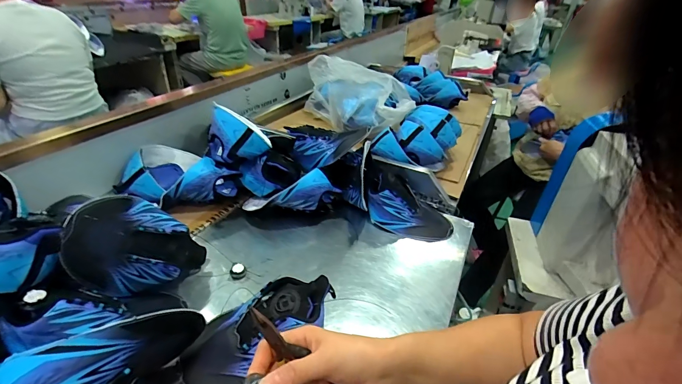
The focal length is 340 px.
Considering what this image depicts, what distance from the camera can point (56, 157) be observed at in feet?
2.295

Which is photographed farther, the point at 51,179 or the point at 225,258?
the point at 51,179

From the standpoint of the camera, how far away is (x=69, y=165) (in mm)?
719

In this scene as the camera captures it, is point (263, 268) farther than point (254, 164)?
No

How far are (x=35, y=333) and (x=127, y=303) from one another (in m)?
0.132

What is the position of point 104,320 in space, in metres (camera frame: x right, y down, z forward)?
(-0.299, 0.163, 0.429)

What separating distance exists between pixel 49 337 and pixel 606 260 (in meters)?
1.007

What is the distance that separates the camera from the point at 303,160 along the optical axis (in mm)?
784

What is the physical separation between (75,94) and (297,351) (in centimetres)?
170.3

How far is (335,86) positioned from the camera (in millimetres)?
1136

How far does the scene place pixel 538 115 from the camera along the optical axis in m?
1.379

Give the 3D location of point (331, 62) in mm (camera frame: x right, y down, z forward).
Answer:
(-33, -445, 1162)

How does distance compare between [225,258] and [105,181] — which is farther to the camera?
[105,181]

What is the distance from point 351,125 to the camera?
98.2cm

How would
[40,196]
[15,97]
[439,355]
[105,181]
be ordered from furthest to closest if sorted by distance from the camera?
[15,97] > [105,181] > [40,196] > [439,355]

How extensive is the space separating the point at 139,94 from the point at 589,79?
8.398 ft

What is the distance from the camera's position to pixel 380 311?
0.554 metres

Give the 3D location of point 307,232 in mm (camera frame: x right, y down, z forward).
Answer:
(-72, 86, 722)

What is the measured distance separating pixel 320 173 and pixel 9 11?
4.965 feet

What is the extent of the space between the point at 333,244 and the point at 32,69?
4.852 ft

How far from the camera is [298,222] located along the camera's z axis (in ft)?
2.412

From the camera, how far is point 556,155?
1.323m

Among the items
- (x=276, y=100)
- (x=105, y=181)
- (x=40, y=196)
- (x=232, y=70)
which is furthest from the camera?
(x=232, y=70)
